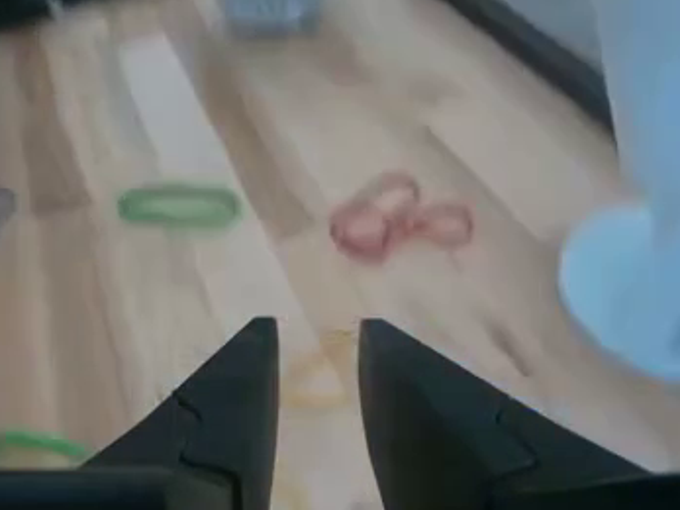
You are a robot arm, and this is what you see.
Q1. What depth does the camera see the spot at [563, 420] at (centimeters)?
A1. 29.1 centimeters

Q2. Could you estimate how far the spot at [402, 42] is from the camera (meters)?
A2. 0.503 meters

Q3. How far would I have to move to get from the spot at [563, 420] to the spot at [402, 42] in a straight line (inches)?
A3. 12.7 inches

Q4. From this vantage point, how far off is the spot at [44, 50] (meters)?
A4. 0.520 meters

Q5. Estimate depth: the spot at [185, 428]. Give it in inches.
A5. 2.6 inches

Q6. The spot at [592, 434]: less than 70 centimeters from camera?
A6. Yes

